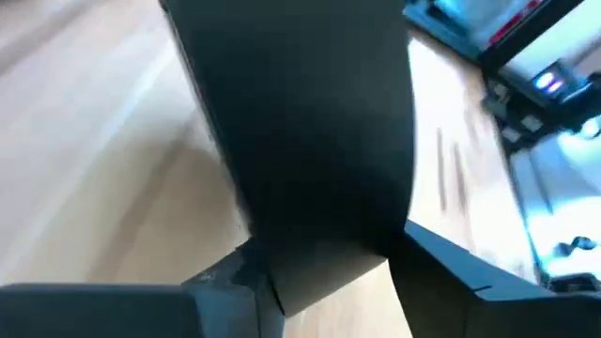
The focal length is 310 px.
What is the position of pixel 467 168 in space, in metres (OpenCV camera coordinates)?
(0.212, -0.005, 0.391)

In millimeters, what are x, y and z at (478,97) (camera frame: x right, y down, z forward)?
(296, -126, 509)

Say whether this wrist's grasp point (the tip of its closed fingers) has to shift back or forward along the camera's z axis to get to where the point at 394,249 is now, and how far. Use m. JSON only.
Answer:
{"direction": "back", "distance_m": 0.022}

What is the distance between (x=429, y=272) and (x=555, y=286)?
365 millimetres

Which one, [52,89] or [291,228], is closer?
[291,228]

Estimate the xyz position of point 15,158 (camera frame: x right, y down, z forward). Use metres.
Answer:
(-0.162, -0.008, 0.170)

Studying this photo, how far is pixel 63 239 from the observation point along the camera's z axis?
16.2 centimetres

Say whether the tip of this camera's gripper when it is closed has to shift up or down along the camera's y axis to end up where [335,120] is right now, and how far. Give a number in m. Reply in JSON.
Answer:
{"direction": "up", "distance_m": 0.029}

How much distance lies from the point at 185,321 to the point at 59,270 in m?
0.164

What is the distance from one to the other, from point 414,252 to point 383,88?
42mm

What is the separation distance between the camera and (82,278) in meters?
0.158

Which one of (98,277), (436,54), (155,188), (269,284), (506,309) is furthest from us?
(436,54)

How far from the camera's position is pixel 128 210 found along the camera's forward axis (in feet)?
0.605

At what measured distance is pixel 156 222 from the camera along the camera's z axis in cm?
18.9

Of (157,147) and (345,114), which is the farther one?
(157,147)

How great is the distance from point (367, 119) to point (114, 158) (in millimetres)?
190

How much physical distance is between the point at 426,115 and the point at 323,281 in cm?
37.4

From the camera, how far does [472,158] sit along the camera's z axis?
0.408 metres

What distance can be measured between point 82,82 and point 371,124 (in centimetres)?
22.9

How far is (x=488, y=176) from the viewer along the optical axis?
0.405m

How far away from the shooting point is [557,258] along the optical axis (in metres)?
0.372

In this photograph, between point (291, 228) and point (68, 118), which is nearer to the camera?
point (291, 228)

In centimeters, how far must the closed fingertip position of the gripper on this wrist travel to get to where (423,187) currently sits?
25.4

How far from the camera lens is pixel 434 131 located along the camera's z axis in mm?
393

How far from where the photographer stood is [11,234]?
0.504ft

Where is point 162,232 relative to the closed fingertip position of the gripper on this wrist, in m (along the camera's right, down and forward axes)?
(-0.097, 0.018, 0.078)

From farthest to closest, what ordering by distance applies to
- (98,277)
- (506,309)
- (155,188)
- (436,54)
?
(436,54)
(155,188)
(98,277)
(506,309)
